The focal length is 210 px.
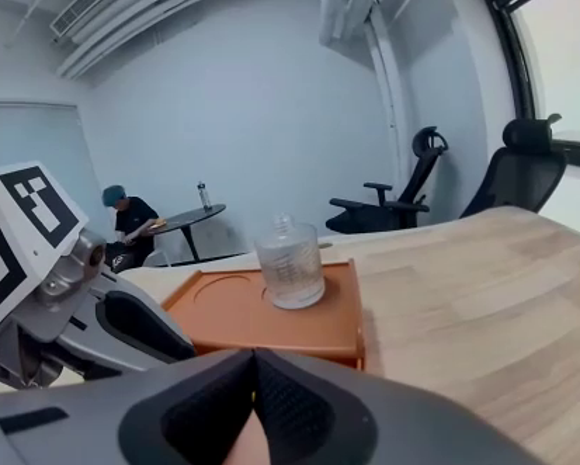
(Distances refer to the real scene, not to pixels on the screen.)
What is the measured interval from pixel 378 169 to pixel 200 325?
2.074 meters

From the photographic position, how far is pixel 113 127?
5.863 ft

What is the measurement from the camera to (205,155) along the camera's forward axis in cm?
193.2

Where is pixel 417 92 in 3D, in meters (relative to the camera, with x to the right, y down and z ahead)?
(0.971, -1.027, 1.342)

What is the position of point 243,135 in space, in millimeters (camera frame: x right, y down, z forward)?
(-413, -918, 1876)

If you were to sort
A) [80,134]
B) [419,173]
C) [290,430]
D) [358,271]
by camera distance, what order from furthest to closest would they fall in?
[80,134]
[419,173]
[358,271]
[290,430]

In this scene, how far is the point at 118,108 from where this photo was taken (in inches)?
68.17

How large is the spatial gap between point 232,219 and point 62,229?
6.919ft

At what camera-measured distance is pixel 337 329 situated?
0.181m

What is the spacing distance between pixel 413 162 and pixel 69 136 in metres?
3.261

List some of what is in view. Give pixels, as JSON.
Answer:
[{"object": "clear glass bottle", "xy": [292, 266]}]

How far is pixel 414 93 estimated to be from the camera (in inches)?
54.40

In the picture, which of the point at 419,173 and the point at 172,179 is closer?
the point at 419,173

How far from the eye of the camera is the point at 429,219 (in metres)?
1.577

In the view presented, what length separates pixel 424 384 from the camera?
0.560ft

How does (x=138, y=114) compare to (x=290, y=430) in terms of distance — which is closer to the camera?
(x=290, y=430)

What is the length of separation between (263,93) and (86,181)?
2.102 metres

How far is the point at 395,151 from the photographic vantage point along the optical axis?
155.0 centimetres
